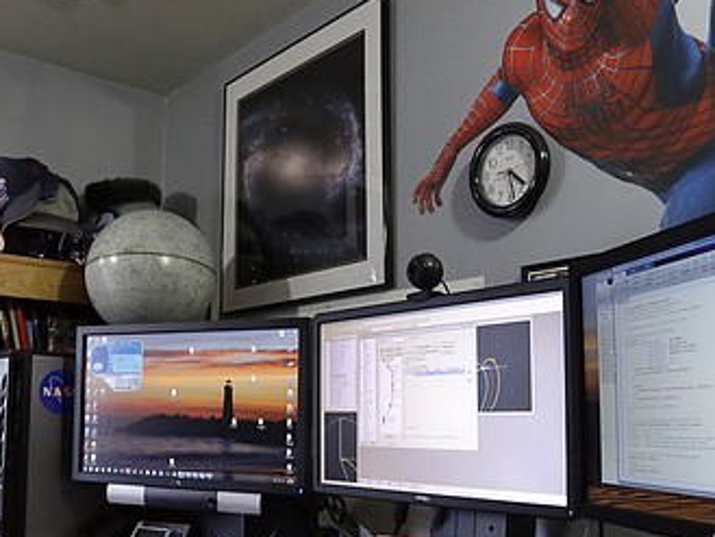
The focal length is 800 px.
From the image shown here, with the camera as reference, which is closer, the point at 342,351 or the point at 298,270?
the point at 342,351

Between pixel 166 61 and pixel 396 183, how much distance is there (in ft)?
4.00

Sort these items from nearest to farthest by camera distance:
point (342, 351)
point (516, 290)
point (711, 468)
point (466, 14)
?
point (711, 468) < point (516, 290) < point (342, 351) < point (466, 14)

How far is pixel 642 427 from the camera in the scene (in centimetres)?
101

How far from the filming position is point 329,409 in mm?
1494

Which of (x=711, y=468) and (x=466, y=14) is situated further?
(x=466, y=14)

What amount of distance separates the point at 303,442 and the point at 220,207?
1.37 m

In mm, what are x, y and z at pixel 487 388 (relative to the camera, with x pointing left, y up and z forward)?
(-203, -190, 1240)

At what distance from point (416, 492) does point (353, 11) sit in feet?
4.82

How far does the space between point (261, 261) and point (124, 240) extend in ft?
1.41

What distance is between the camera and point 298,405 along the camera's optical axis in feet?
5.06

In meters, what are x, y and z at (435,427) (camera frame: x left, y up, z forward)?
(-0.13, -0.26, 1.30)

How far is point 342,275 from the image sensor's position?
2.17 m

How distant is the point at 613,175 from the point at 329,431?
747 mm

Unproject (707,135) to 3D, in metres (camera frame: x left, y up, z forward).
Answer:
(-0.62, 0.23, 1.46)

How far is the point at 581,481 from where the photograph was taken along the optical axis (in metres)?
1.10

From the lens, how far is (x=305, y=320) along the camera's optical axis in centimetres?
157

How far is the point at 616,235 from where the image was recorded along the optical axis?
158 cm

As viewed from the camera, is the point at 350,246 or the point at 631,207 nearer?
the point at 631,207

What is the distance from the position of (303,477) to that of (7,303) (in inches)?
55.1

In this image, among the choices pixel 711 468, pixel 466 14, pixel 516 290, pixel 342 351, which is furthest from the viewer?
pixel 466 14

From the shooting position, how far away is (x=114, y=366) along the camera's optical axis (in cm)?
180

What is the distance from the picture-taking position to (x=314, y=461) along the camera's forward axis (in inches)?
59.5
